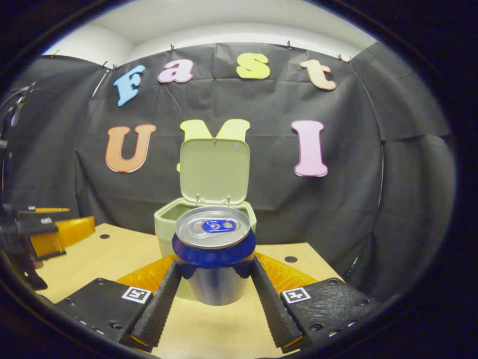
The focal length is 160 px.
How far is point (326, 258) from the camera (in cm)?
64.4
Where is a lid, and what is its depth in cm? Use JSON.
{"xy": [215, 157], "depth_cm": 42.9}
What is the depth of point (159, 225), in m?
0.281
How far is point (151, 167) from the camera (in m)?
0.755
